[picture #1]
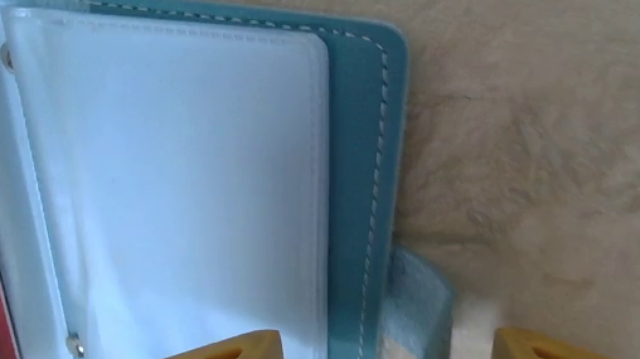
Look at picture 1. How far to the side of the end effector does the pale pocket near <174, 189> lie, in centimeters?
4.2 to the left

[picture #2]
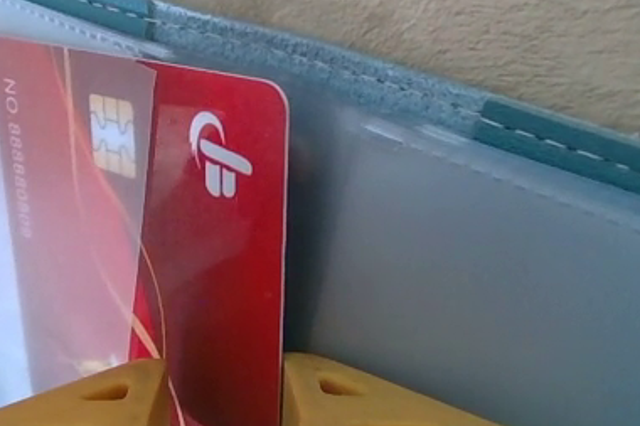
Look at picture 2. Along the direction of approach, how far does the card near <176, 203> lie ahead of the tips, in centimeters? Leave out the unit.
0.6

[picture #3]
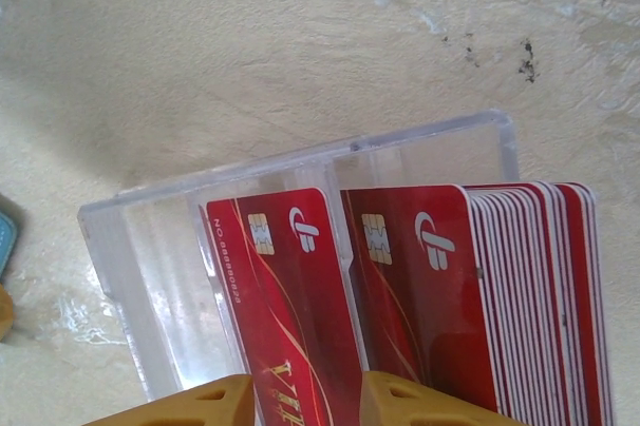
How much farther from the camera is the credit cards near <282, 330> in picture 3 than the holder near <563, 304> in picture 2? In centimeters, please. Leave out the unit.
4.2

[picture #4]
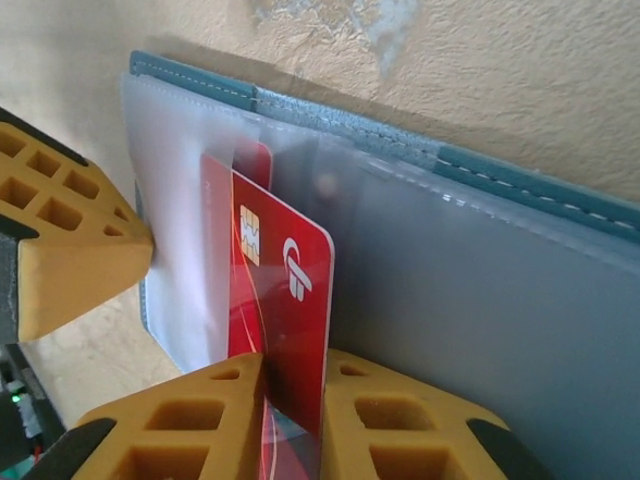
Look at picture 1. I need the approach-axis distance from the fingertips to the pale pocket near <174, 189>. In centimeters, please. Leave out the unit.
1.6

